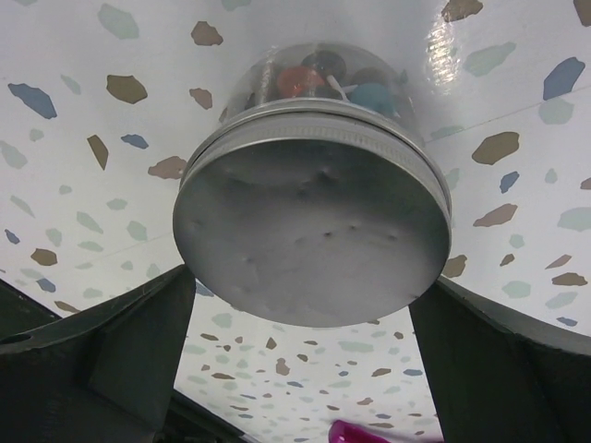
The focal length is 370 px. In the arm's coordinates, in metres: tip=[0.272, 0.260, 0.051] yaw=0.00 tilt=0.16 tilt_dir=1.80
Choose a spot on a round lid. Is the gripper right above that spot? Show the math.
Round lid: pixel (312, 217)
Going straight down, the gripper lands at: (299, 270)
Offset right in the image: about 0.005 m
Offset up in the image: about 0.049 m
Image right, in the arm's axes = (cos(yaw), sin(yaw)) = (cos(0.00), sin(0.00)) = (1.000, 0.000)
Image up, in the arm's axes = (-sin(yaw), cos(yaw)) = (0.000, 1.000)
Move = offset right * image right + offset up * image up = 0.005 * (1.000, 0.000) + 0.049 * (0.000, 1.000) = (0.005, 0.049) m
Goal = tip + move = (0.272, 0.260) + (0.005, 0.049) = (0.277, 0.309) m
Distance to move = sqrt(0.005^2 + 0.049^2) = 0.049 m
Lined up (within 0.02 m)? 0.049 >= 0.02, so no
